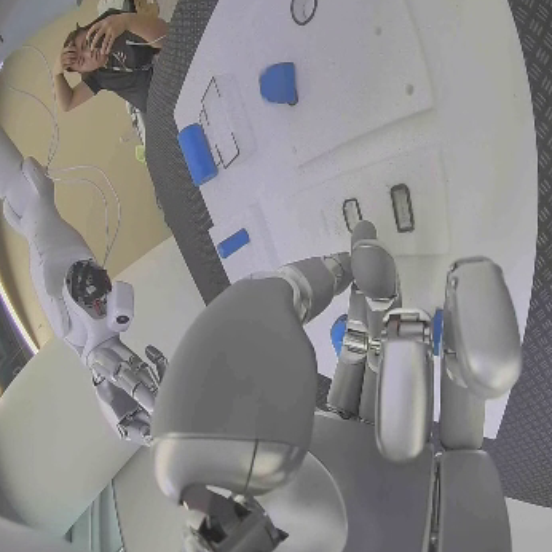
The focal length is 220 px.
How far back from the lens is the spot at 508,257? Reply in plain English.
Its depth is about 0.072 m.
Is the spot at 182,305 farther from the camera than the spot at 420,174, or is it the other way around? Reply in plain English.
The spot at 182,305 is further.
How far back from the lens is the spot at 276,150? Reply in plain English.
The depth is 0.178 m.
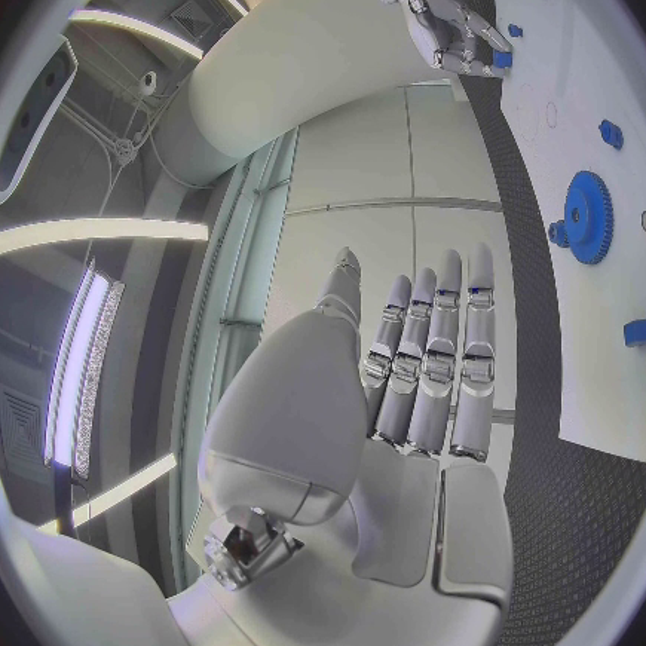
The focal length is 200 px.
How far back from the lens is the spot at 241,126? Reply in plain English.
Its depth is about 1.093 m.
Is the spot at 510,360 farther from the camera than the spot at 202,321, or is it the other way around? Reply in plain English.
The spot at 202,321 is further.
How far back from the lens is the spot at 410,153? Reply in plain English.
The depth is 0.920 m.
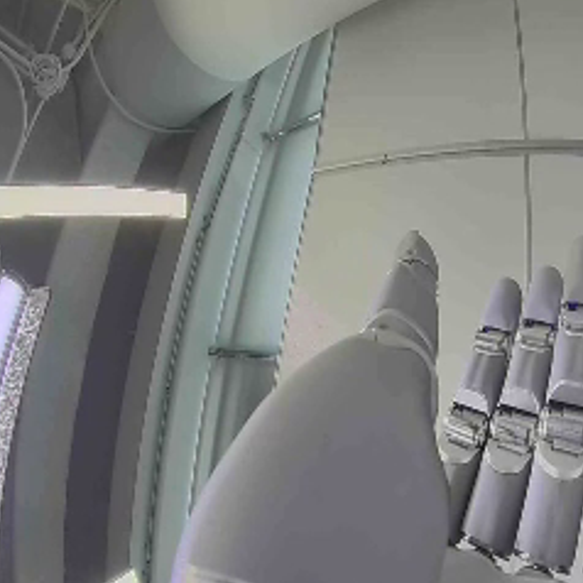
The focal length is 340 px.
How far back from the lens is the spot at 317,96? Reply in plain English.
Its depth is about 1.997 m.
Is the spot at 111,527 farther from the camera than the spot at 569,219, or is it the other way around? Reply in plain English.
The spot at 111,527 is further.
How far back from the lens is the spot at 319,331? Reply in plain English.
The depth is 1.167 m.
